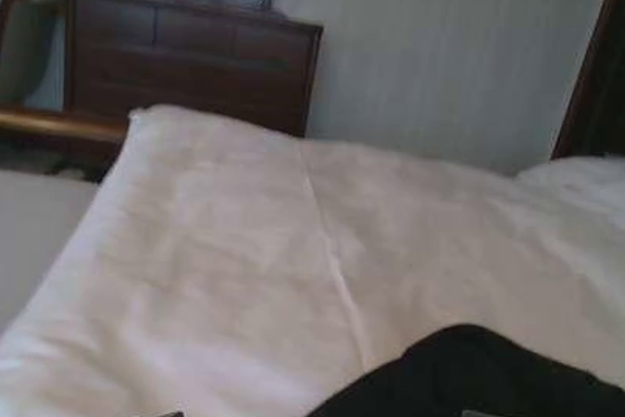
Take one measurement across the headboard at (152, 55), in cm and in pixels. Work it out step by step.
True size ≈ 112.1 cm
Edge pixels: (66, 47), (313, 72)
Size in the image = √((313 − 66)² + (72 − 47)²) = 248 px
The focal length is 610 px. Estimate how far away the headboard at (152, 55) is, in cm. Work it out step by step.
Depth = focal length × true size ÷ size in the image = 610 × 112.1 ÷ 248 = 275.7 cm
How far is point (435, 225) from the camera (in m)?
0.956
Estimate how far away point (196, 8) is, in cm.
271.3
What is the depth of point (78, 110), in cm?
282.4
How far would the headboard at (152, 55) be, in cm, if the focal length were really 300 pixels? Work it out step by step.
Depth = focal length × true size ÷ size in the image = 300 × 112.1 ÷ 248 = 135.6 cm
